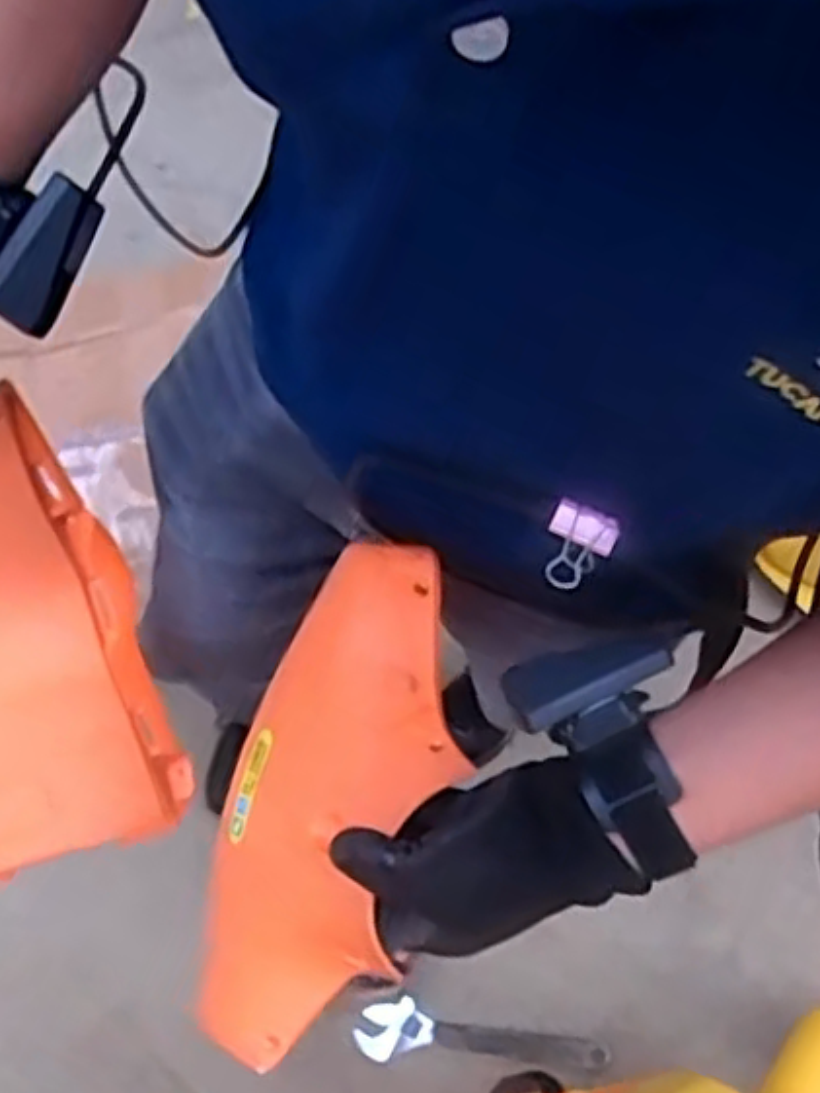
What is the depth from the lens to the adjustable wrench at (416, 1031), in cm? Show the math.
Opposite edges: (351, 1035), (607, 1049)
Physical span across the line of sight ≈ 31.1 cm
Span in pixels = √((607 − 351)² + (1049 − 1035)²) = 256 px
Focal length ≈ 1110 px
Depth = focal length × physical span / span in pixels = 1110 × 31.1 / 256 = 134.8 cm
